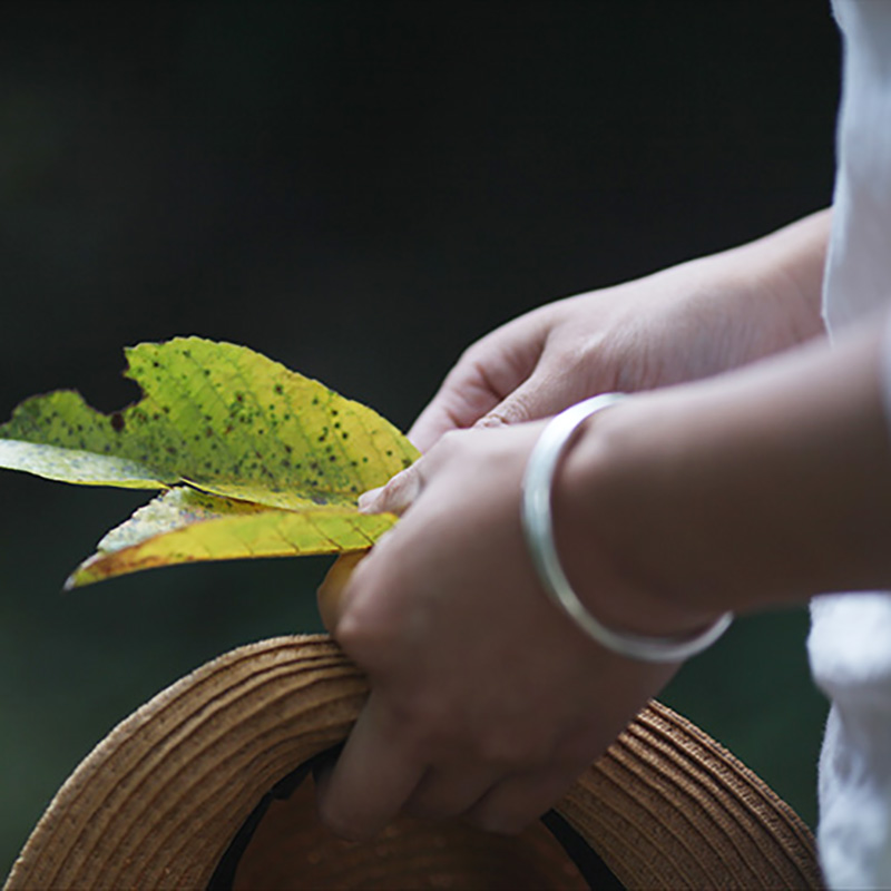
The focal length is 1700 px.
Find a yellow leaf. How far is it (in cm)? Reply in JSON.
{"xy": [224, 535], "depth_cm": 42.4}
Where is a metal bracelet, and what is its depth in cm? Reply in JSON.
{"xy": [550, 558], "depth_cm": 38.4}
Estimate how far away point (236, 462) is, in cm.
49.3
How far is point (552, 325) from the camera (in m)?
0.62
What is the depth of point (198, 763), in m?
0.44
